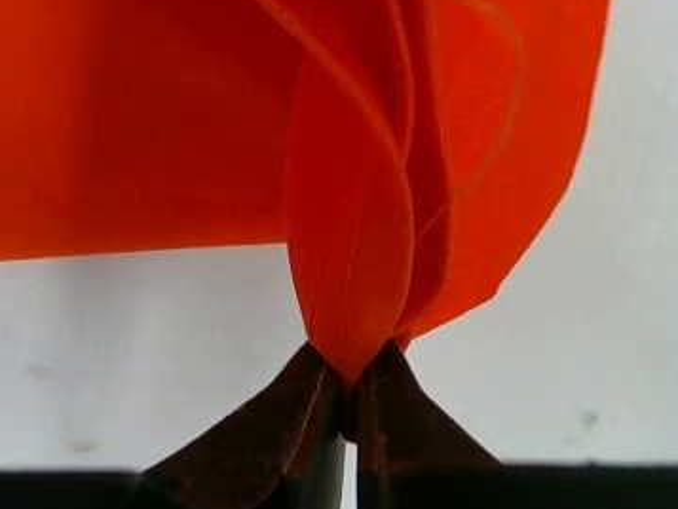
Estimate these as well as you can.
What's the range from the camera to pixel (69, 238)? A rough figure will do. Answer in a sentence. Along the camera's viewing axis, pixel (69, 238) is 22 centimetres out.
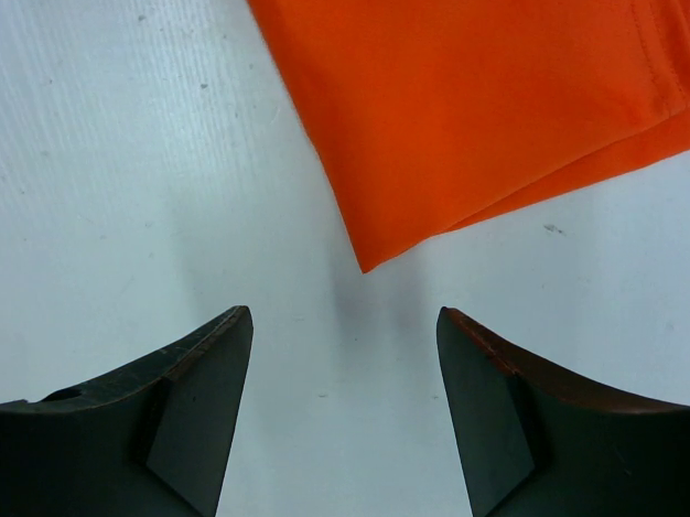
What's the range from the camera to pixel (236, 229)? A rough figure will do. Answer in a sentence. Along the camera's viewing axis, pixel (236, 229) is 23 centimetres out.
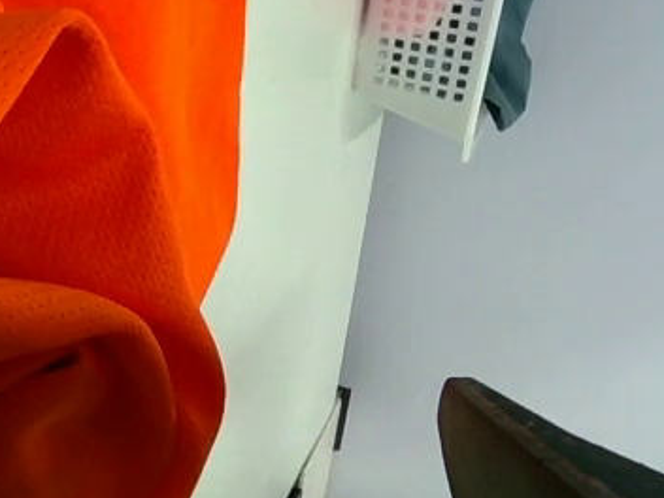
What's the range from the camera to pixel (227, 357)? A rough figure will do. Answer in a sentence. Along the camera's viewing axis, pixel (227, 357) is 43 centimetres out.
